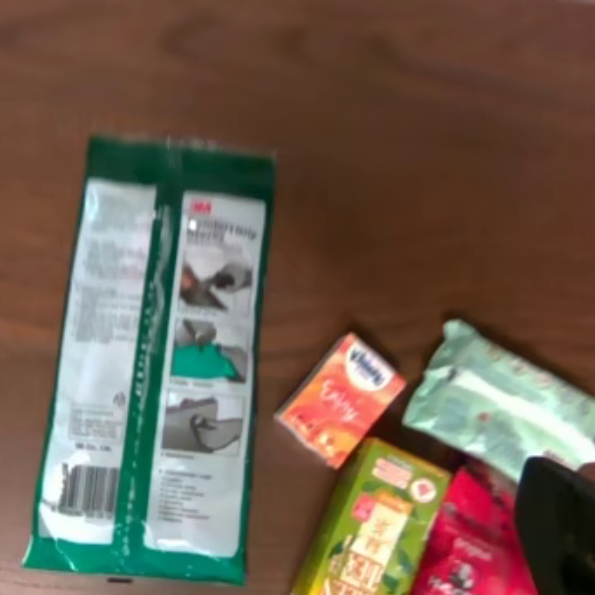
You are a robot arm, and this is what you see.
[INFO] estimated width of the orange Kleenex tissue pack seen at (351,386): 50 millimeters
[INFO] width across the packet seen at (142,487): 131 millimeters
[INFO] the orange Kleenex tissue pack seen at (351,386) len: 77 millimeters
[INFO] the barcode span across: 33 millimeters
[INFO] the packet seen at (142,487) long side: 298 millimeters
